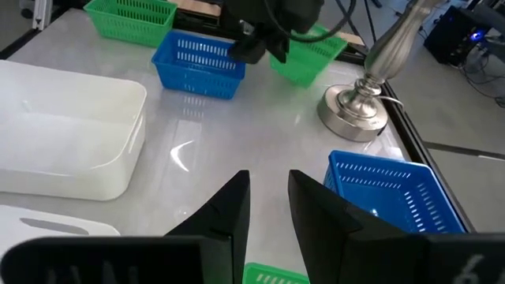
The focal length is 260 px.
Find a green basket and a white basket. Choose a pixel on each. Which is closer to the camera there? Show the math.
Green basket: at (134, 20), depth ≈ 49.8 cm
White basket: at (72, 121), depth ≈ 36.6 cm
Depths: 36.6 < 49.8
Answer: white basket
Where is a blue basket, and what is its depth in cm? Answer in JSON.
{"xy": [391, 188], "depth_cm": 39.3}
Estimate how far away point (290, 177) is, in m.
0.101
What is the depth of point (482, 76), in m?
2.931
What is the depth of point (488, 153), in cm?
203.7
